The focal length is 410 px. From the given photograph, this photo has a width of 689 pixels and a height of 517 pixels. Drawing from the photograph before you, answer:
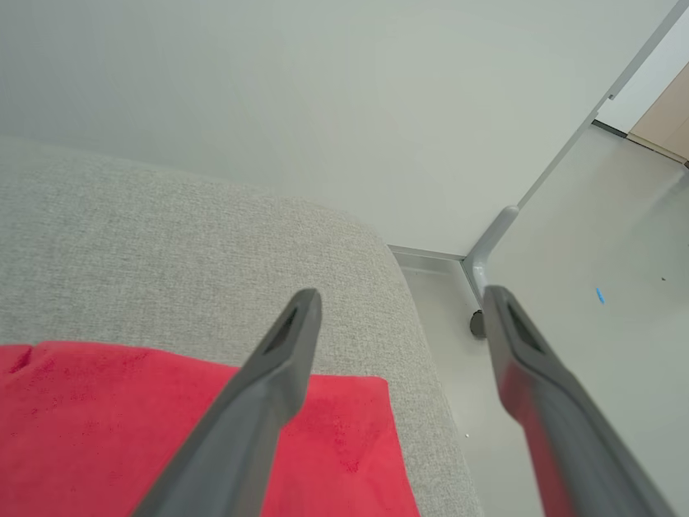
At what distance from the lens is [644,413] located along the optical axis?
99.4 centimetres

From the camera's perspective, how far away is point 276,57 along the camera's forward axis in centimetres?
55.6

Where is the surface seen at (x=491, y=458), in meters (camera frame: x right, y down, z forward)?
(0.258, 0.352, 0.682)

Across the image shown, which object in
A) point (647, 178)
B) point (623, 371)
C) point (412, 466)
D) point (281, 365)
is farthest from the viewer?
point (647, 178)

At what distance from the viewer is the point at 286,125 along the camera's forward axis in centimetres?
63.2

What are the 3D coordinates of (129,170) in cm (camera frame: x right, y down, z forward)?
(-15.9, -6.5, 31.9)

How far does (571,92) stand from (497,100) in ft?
0.444

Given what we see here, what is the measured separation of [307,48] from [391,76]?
12.6 centimetres

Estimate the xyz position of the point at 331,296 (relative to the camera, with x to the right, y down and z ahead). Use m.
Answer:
(-0.009, 0.029, 0.308)

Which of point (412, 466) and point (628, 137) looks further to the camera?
point (628, 137)

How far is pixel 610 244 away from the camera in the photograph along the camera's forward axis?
155.7 centimetres

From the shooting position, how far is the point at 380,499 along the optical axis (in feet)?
0.650

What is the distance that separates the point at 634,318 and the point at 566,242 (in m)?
0.346

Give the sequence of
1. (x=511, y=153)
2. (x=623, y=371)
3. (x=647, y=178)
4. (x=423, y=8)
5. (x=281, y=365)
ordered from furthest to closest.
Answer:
(x=647, y=178) → (x=623, y=371) → (x=511, y=153) → (x=423, y=8) → (x=281, y=365)

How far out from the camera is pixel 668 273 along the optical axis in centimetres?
159.2

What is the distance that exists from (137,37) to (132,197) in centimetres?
33.6

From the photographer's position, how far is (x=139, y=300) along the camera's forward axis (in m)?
0.245

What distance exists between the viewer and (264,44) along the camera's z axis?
1.780ft

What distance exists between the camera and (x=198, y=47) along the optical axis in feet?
1.765

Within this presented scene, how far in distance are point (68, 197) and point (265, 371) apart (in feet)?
0.860

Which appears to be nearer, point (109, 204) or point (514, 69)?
point (109, 204)

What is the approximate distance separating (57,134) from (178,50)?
0.718 ft
